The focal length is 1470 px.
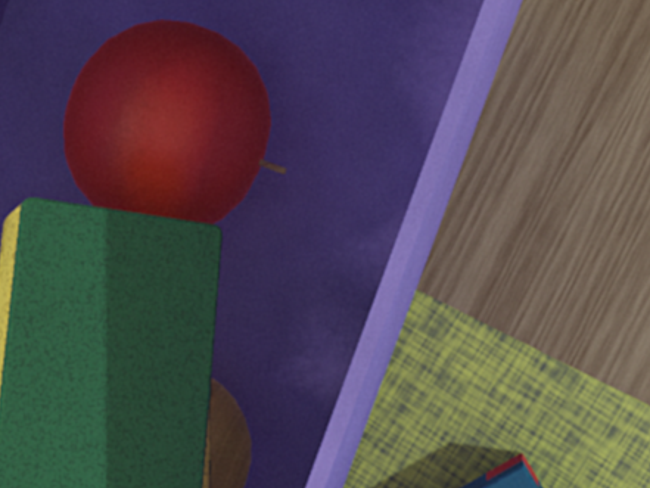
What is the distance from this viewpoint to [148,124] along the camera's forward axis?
0.508 metres

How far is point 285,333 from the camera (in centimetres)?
58.6

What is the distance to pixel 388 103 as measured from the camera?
57.8 cm

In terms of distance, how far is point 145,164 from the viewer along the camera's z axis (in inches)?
20.13

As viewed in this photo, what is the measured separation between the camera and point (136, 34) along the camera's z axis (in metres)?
0.526

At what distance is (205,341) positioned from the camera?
1.573ft

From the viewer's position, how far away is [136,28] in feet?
1.744
